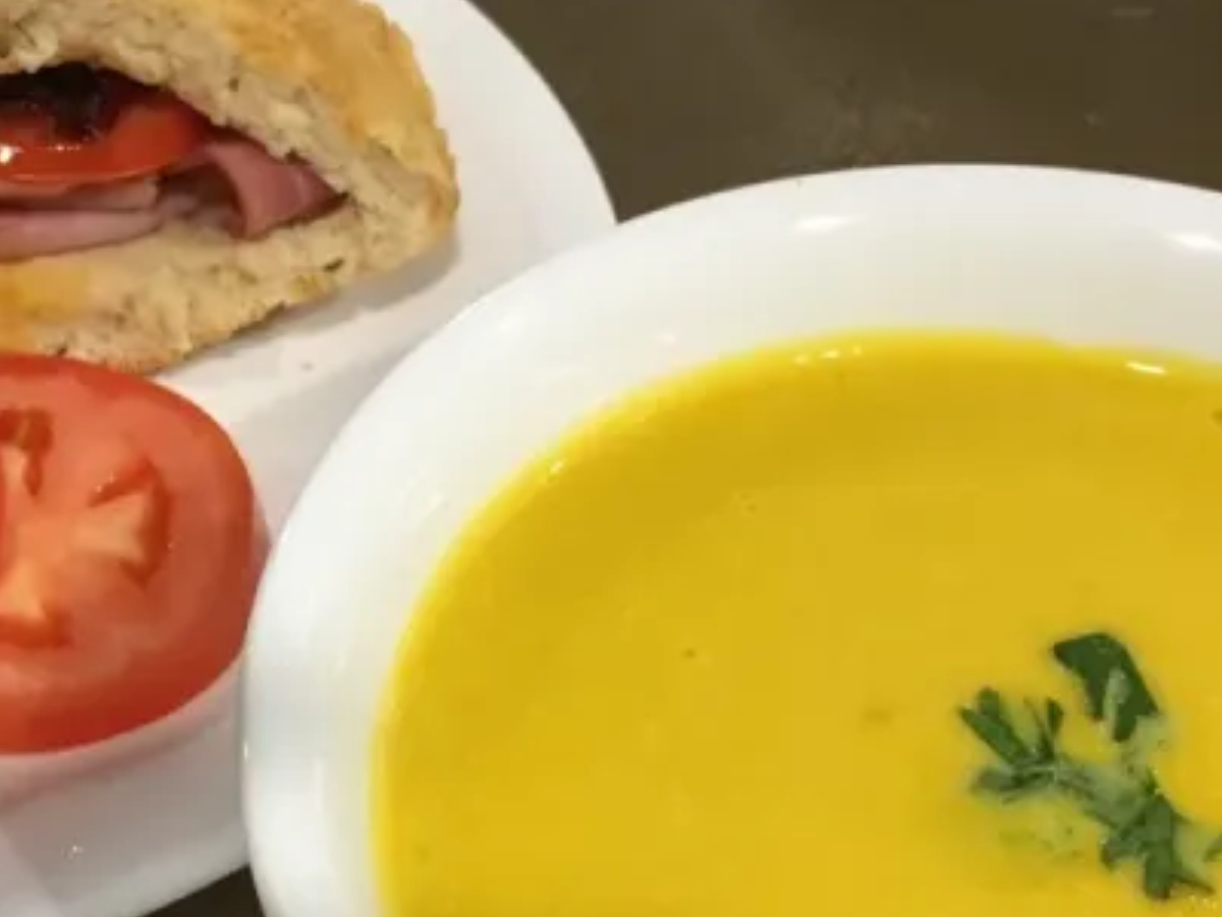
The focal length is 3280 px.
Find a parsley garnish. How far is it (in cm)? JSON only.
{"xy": [1104, 774], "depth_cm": 35.1}
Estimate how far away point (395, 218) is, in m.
0.466
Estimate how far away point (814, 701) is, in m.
0.361
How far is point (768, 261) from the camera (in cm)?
38.6
